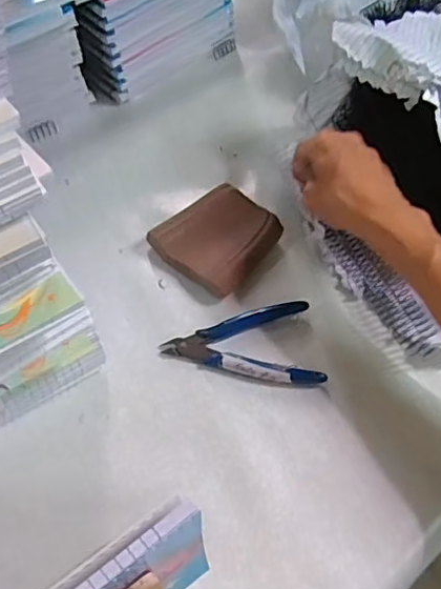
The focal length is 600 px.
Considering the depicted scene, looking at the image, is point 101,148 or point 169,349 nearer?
point 169,349

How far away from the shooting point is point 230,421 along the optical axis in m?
0.435

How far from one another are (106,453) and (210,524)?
0.090 m

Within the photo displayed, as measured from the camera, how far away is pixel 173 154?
58.6cm

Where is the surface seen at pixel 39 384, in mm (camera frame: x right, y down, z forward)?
(-129, 65, 430)

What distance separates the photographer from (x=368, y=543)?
38.4 cm

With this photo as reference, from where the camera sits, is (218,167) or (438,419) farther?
(218,167)

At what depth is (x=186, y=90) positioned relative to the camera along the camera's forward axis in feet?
2.093

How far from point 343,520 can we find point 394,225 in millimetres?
203

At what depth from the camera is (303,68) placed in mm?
654

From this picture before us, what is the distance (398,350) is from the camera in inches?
18.39

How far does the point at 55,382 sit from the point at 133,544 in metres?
0.219

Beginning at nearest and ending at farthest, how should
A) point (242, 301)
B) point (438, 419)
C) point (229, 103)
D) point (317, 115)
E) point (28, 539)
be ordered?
point (28, 539) < point (438, 419) < point (242, 301) < point (317, 115) < point (229, 103)

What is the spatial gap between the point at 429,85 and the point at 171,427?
12.51 inches

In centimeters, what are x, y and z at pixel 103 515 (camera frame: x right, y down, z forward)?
(-7.9, 14.9, 39.7)

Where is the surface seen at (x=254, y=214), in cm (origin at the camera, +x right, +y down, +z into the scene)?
(3.0, -6.8, 51.8)

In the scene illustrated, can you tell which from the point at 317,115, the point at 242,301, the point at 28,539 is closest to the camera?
the point at 28,539

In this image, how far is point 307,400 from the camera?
1.463 ft

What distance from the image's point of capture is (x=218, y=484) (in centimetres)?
40.7

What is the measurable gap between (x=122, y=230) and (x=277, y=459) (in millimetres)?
247

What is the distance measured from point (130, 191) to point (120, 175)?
21mm

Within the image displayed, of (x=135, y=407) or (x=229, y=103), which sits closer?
(x=135, y=407)

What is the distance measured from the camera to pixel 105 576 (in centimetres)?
23.2
